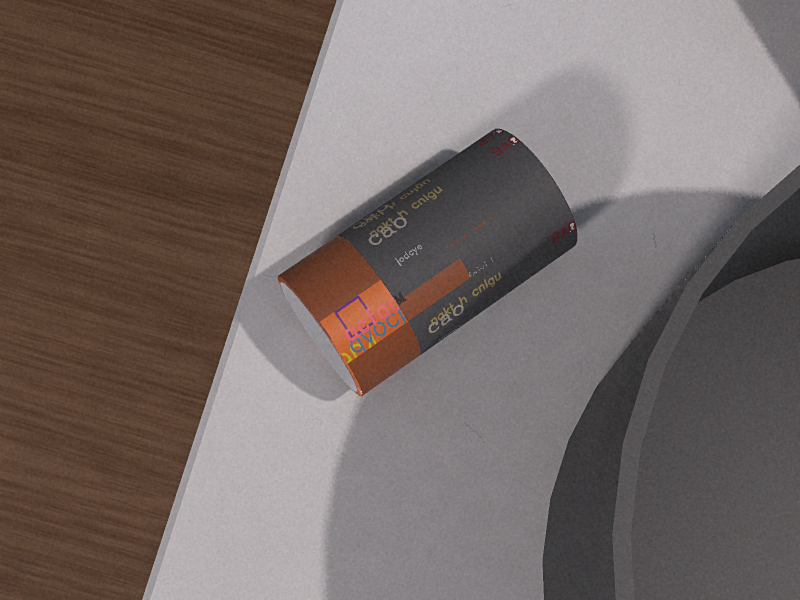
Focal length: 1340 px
What is the Euclidean distance between the battery at (430, 259) and the surface at (121, 141), in mm? Just the number.

959

What's the distance to the battery at (430, 259) from the camera position, in mm? Just the number.

290

Along the viewing direction, how far away is the surface at (121, 141), in mm? Just the number.

1204

